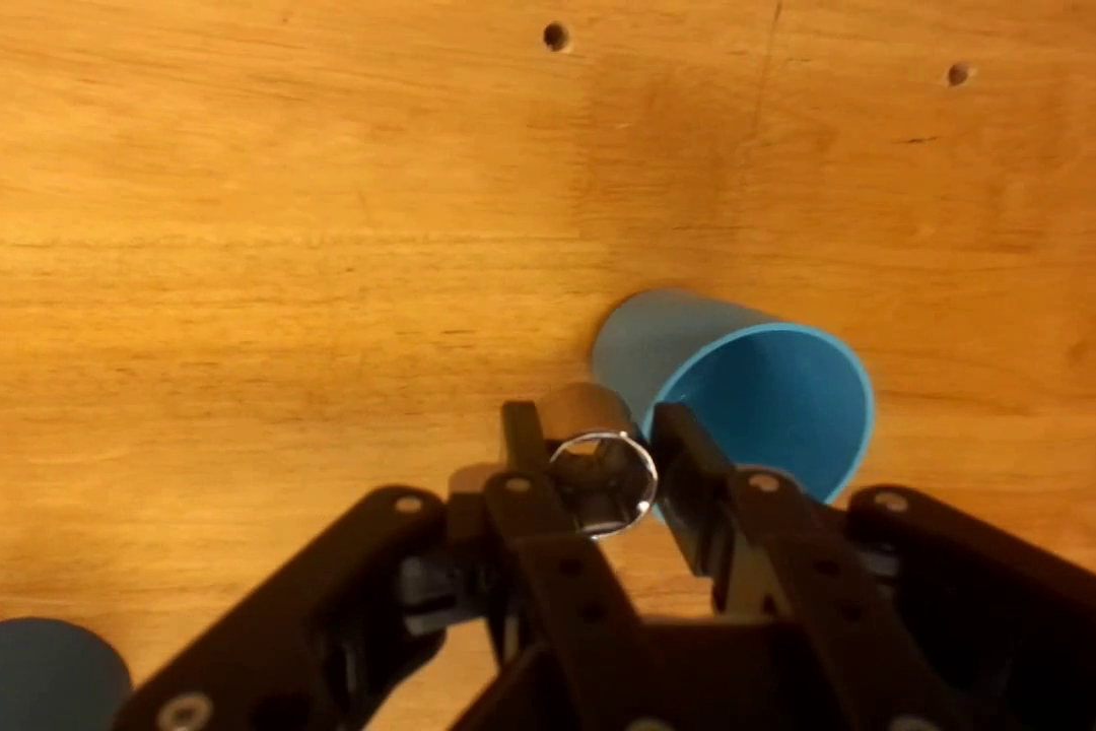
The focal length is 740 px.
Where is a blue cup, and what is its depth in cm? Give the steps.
Position in the image: (769, 379)
Endpoints: (600, 331), (869, 434)
Size in pixels = √((869 − 600)² + (434 − 331)²) = 288 px
Actual size ≈ 9.8 cm
Depth = focal length × actual size ÷ size in pixels = 740 × 9.8 ÷ 288 = 25.2 cm
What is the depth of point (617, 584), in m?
0.094
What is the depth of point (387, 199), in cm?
26.8
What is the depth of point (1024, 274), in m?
0.319
